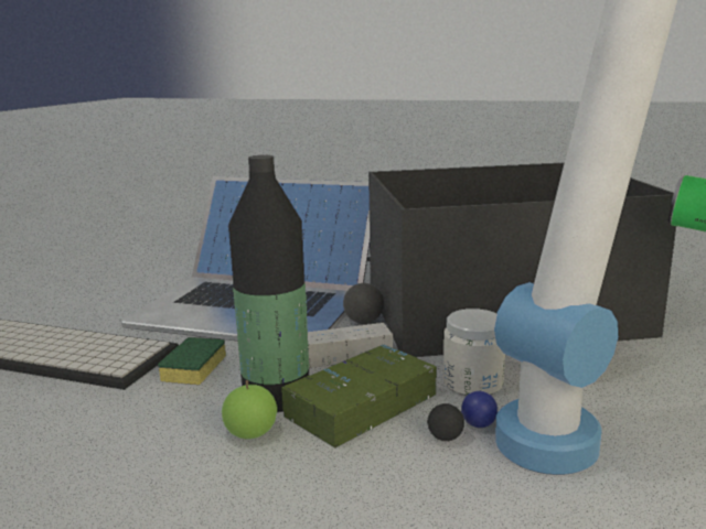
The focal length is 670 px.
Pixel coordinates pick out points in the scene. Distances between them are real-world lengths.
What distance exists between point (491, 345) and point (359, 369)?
16.8cm

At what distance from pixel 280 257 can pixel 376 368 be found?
0.637 feet

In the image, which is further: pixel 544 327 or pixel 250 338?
pixel 250 338

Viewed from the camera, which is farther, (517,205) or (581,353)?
(517,205)

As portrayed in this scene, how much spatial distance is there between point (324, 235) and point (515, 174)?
365mm

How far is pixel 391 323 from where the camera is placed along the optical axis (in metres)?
1.051

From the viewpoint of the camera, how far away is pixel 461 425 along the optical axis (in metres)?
0.752

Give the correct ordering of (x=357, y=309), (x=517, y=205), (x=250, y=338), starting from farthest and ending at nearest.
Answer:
(x=357, y=309) → (x=517, y=205) → (x=250, y=338)

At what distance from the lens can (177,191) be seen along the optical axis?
2.176m

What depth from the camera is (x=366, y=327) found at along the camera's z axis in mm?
990

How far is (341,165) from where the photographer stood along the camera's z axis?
8.413 ft

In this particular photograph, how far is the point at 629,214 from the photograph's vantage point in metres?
0.950

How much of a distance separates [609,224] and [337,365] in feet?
1.241

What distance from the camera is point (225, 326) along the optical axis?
1069 mm

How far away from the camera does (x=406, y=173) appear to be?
46.97 inches

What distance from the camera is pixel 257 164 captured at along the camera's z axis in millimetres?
770

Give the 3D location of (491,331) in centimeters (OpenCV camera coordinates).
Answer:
(17.1, 8.2, 83.3)

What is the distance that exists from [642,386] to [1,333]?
94.4 centimetres

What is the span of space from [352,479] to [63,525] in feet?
0.931

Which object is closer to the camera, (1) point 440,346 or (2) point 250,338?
(2) point 250,338

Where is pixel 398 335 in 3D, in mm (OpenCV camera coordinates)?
(67, 105, 990)

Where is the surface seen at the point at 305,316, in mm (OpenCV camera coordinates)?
(-59, 65, 833)

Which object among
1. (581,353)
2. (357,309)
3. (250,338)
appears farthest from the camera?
(357,309)
